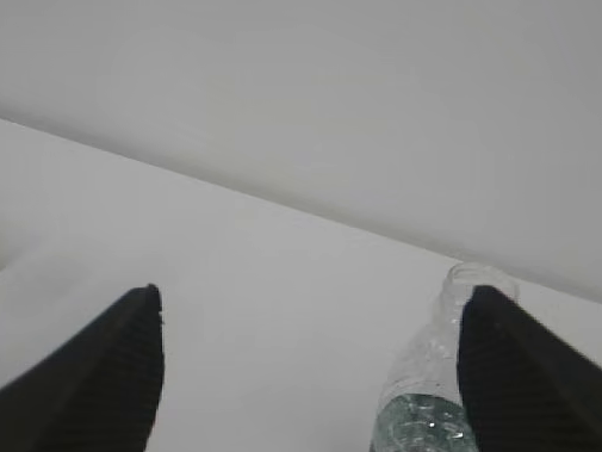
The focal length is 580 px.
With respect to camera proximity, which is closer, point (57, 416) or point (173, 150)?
point (57, 416)

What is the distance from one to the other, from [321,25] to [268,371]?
294 millimetres

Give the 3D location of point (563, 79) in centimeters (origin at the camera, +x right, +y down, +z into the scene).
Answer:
(20.4, -11.4, 44.8)

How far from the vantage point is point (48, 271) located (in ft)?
1.60

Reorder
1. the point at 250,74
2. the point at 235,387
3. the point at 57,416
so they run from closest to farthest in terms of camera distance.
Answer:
the point at 57,416
the point at 235,387
the point at 250,74

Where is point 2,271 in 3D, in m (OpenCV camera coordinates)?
(-0.239, 0.036, 0.482)

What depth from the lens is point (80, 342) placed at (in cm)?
9.5

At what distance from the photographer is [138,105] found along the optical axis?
2.100ft

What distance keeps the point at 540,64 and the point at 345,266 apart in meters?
0.24

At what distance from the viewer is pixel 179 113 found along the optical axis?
24.53 inches

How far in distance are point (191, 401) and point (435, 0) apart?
0.35 m

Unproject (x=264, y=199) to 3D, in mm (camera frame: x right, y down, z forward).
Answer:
(-40, -29, 640)

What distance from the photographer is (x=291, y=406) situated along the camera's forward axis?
40.1 cm

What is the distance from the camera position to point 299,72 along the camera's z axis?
53.9cm

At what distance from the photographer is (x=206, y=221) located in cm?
57.6

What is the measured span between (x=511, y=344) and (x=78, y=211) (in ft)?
1.75

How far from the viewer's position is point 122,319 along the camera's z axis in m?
0.10

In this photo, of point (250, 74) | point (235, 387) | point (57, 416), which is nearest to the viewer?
point (57, 416)

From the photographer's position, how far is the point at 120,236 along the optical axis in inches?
21.25

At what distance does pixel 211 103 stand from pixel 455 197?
0.864ft

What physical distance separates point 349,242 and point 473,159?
14.1cm

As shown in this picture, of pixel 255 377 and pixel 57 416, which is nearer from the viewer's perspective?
pixel 57 416

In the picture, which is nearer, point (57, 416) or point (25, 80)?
point (57, 416)
